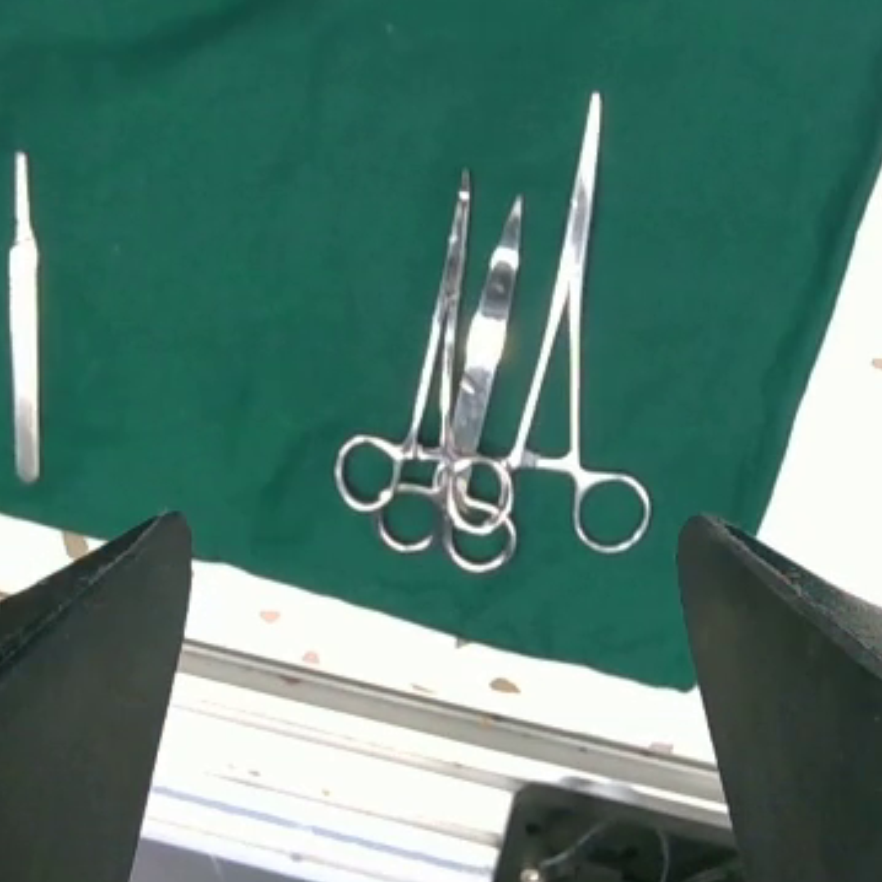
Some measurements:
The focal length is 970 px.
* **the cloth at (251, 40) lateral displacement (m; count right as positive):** -0.06
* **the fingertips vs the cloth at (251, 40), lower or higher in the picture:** lower
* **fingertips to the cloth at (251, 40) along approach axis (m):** 0.22
